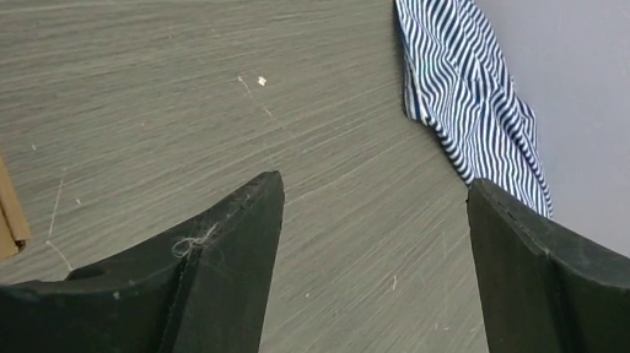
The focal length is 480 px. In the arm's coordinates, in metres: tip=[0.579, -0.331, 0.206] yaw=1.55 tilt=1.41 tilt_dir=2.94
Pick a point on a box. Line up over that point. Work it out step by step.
Box: at (6, 232)
Spot straight below the gripper: (112, 248)
Gap right in the image ≈ -0.061 m
Gap up in the image ≈ -0.011 m (as if seen from straight overhead; perspective puts the point's pixel above the landing spot)
Image right, in the arm's axes = (cos(yaw), sin(yaw)) = (cos(1.55), sin(1.55)) = (0.021, 1.000)
Image up, in the arm's axes = (-sin(yaw), cos(yaw)) = (-1.000, 0.021)
Move = gap right * image right + gap up * image up = -0.061 * (0.021, 1.000) + (-0.011) * (-1.000, 0.021) = (0.010, -0.061) m
New position = tip + move = (0.579, -0.331) + (0.010, -0.061) = (0.589, -0.392) m
Distance to move = sqrt(0.010^2 + (-0.061)^2) = 0.062 m
Lined up before moving (within 0.02 m)? 0.062 >= 0.02, so no
